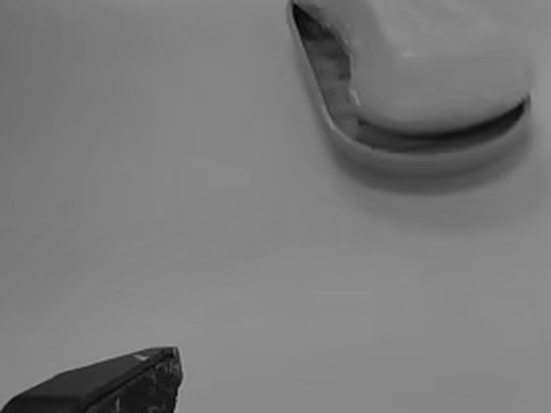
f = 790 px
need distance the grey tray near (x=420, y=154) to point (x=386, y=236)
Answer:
approx. 1.0 in
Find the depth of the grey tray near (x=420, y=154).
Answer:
approx. 7.8 in
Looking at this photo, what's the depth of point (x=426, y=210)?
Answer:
approx. 7.6 in
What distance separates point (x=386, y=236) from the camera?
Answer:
approx. 7.4 in
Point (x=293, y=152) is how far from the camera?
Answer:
approx. 8.5 in
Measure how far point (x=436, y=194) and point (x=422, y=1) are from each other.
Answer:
approx. 2.1 in
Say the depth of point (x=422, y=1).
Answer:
approx. 8.4 in
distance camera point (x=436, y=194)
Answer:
approx. 7.8 in
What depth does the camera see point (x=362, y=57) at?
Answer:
approx. 8.2 in
